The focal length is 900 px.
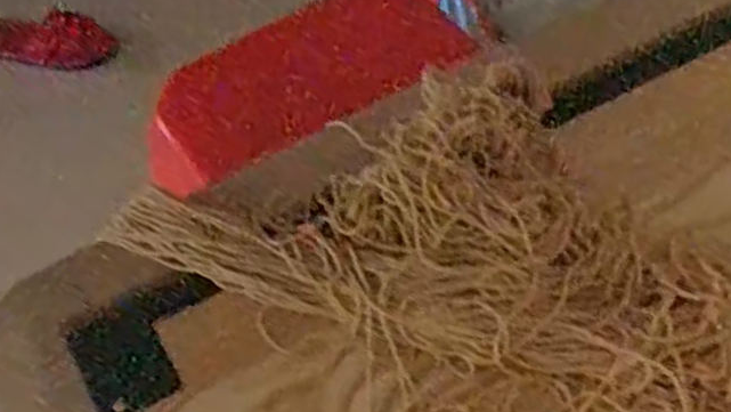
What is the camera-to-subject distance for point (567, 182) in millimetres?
492

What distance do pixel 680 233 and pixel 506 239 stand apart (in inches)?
3.79

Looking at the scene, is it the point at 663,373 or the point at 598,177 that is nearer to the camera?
the point at 663,373

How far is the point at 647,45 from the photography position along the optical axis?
0.574 m

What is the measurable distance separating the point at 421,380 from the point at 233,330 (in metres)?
0.099

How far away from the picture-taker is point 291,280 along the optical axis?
0.461 meters

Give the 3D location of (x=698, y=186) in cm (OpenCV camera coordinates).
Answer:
(18.2, -1.0, 50.1)

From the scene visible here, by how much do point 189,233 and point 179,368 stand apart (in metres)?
0.072

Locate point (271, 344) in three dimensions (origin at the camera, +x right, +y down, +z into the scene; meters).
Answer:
(-0.047, 0.070, 0.453)

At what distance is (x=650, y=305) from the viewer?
1.470ft

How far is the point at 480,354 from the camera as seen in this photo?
1.436ft

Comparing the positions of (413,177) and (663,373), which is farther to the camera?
(413,177)

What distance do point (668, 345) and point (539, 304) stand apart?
2.54 inches

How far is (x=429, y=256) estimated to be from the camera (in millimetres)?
456

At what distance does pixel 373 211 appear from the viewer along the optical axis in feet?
1.548

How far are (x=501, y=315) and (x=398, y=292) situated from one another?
0.052 m

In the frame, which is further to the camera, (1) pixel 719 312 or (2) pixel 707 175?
(2) pixel 707 175

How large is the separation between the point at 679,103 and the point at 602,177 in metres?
0.083

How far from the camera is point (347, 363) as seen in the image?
1.461 ft

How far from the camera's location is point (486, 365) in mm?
437

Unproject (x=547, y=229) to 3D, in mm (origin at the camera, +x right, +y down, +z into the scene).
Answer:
(94, 13, 467)
